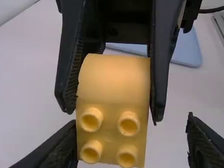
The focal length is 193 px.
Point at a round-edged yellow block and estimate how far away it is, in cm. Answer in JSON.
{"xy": [114, 82], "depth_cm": 7.8}
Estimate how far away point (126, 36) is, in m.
0.144
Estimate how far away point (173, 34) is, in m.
0.084
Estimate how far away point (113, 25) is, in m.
0.138
